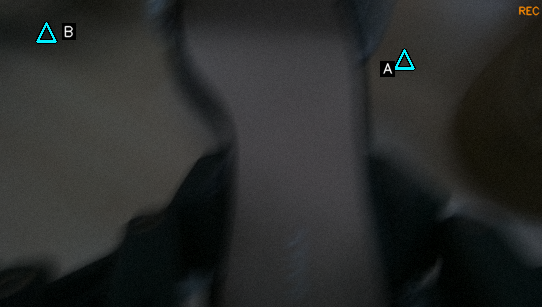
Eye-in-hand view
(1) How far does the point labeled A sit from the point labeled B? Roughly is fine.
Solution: 27 cm
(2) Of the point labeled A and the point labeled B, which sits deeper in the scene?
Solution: the point labeled B
